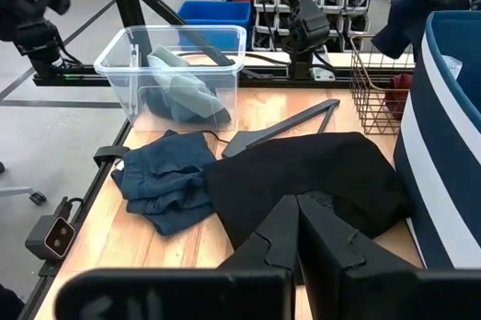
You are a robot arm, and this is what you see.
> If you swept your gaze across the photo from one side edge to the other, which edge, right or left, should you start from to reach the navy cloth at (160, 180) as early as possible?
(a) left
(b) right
(a)
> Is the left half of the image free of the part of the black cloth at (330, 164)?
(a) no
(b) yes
(b)
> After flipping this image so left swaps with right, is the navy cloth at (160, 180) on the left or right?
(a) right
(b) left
(a)
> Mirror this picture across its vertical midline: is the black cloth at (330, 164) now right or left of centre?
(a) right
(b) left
(b)
